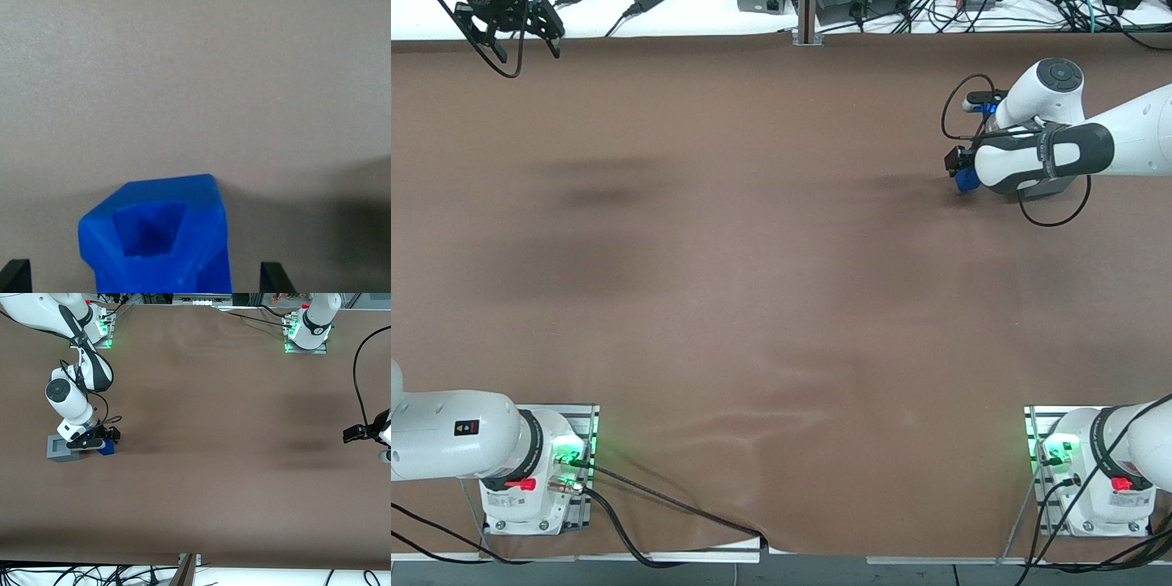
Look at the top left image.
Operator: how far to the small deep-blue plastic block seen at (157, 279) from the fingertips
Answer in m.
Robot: Around 0.047 meters, I'd say.
